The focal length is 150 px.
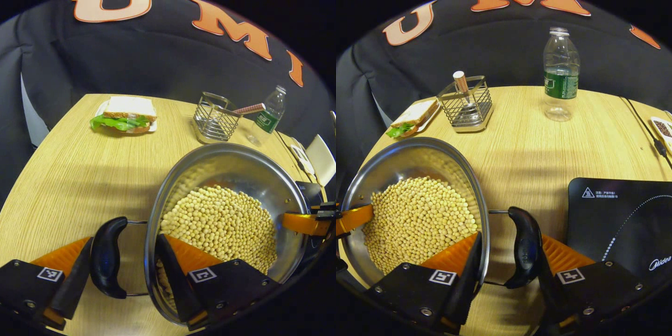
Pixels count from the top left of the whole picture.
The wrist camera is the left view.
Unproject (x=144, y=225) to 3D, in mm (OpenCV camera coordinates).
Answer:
(-26, 84, 179)

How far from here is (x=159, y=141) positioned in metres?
0.301

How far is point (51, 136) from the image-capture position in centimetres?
23.8

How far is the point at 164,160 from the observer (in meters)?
0.267

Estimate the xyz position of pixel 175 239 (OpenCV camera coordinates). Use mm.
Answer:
(12, 77, 129)

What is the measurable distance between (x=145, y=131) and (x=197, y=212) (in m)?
0.216

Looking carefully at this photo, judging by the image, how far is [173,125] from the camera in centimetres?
36.0

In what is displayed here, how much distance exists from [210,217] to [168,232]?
6.6 cm

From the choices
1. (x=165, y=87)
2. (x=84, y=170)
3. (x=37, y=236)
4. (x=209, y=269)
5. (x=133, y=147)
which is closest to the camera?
(x=209, y=269)

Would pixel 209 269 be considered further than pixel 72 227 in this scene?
No

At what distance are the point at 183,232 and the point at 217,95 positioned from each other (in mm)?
356

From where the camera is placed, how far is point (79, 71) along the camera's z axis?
0.380 meters

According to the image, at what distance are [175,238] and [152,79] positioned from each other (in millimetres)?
552

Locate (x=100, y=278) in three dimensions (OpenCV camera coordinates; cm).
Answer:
(-4.3, 10.0, 7.8)

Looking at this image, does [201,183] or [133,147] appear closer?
[201,183]

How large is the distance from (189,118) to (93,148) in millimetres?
284

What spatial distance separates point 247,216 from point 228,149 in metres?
0.126

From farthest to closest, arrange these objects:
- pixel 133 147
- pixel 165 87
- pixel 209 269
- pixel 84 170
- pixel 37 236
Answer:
1. pixel 165 87
2. pixel 133 147
3. pixel 84 170
4. pixel 37 236
5. pixel 209 269

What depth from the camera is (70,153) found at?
0.223 metres

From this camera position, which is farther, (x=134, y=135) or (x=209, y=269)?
(x=134, y=135)

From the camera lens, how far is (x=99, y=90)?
475 millimetres

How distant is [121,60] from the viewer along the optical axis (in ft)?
1.239

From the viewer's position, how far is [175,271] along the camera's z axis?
0.257ft
